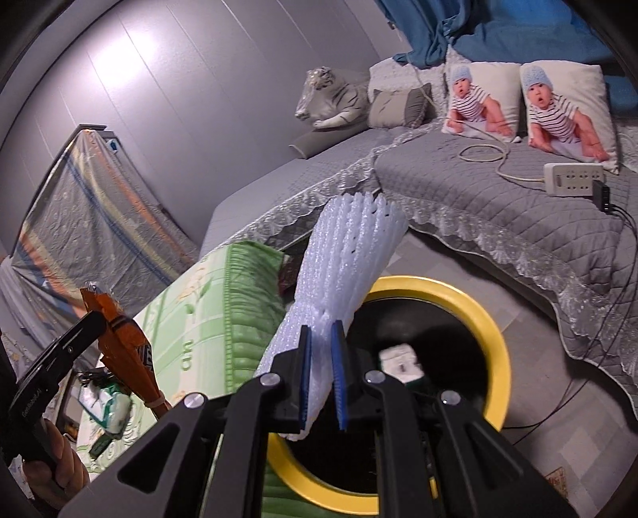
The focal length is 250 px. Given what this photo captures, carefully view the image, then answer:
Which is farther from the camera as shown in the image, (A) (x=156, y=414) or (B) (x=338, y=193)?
(B) (x=338, y=193)

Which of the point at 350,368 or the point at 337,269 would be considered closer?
the point at 350,368

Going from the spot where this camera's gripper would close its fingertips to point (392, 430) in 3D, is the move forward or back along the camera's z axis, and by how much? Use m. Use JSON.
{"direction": "back", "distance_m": 0.074}

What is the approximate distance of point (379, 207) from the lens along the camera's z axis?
133 millimetres

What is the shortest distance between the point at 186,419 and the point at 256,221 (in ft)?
3.44

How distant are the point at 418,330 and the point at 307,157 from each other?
61.25 inches

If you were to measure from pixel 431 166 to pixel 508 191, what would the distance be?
0.32 metres

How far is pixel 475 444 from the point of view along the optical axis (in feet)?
0.16

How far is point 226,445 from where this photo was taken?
0.05 meters

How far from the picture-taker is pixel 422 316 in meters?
0.29

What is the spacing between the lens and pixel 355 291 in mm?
128

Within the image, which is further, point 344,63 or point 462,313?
point 344,63

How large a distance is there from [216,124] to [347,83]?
1.05 metres

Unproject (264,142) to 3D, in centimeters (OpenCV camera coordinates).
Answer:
(-43.4, -102.3, 170.9)

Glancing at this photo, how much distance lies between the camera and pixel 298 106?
1446mm

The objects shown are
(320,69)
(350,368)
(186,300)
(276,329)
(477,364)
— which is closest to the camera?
(350,368)

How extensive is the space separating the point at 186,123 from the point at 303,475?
82.02 inches

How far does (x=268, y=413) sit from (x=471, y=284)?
3.133ft

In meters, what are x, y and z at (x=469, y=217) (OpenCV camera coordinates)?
(0.432, -0.155, 0.600)

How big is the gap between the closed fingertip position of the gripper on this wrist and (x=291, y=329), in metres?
0.02

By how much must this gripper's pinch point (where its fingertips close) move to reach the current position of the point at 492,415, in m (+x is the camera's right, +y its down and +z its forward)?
(0.140, 0.081, 0.007)

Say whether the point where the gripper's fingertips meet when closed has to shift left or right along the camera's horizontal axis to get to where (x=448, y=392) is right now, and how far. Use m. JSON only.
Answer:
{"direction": "right", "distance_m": 0.044}

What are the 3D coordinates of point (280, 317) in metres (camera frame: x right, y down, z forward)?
(-0.077, 0.092, 0.483)

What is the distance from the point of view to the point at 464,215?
24.27 inches

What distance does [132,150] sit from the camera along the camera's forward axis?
1348mm

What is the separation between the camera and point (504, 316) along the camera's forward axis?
2.120 feet

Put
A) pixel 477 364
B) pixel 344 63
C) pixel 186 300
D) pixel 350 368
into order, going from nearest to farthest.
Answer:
1. pixel 350 368
2. pixel 477 364
3. pixel 186 300
4. pixel 344 63
